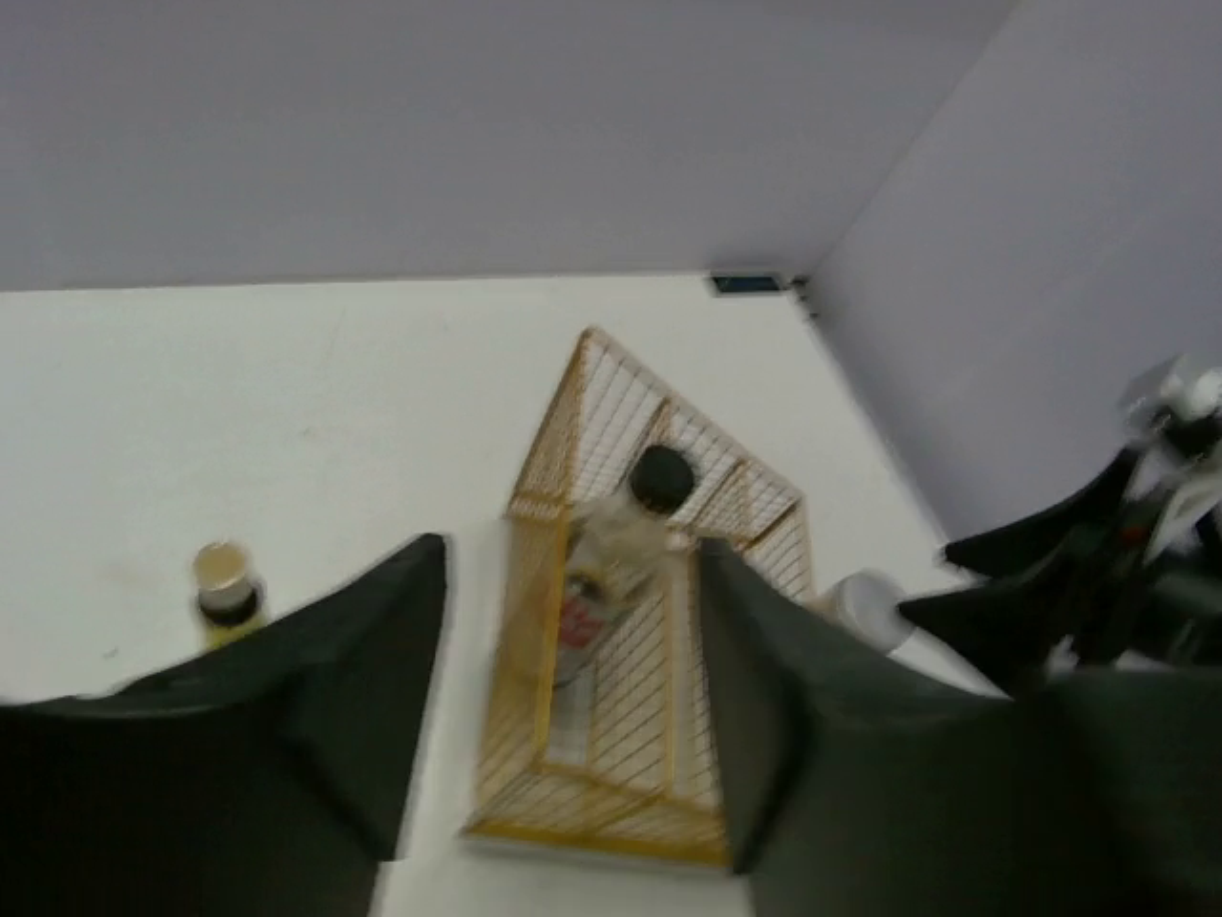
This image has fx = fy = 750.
The cap at pixel (x=663, y=476) measures 3 cm across.
Measured in 3D, the distance from the cap at pixel (x=663, y=476) to the white bottle at pixel (x=617, y=533) is 5 cm.
In this image, the depth of the cap at pixel (x=663, y=476) is roughly 35 cm.
